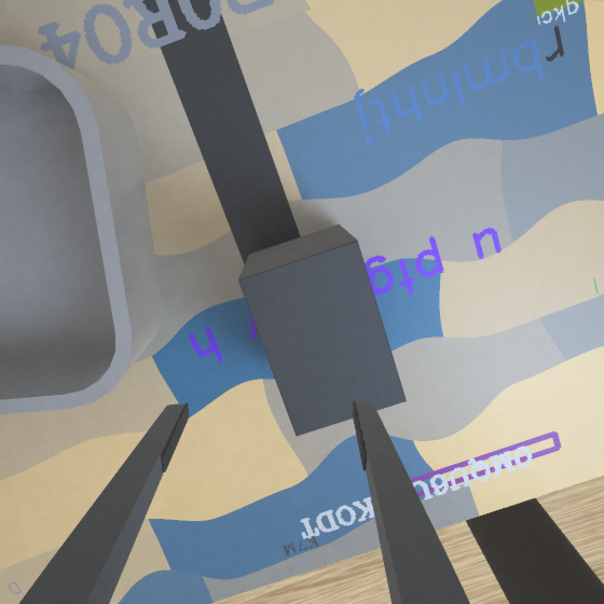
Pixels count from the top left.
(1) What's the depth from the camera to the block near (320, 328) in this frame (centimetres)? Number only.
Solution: 20.7
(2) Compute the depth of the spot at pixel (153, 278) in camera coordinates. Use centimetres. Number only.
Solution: 26.0
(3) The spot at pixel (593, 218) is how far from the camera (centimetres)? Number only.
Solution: 27.0
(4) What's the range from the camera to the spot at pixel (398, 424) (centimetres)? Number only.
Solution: 29.5
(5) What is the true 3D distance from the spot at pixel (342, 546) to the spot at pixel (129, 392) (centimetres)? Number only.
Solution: 15.9
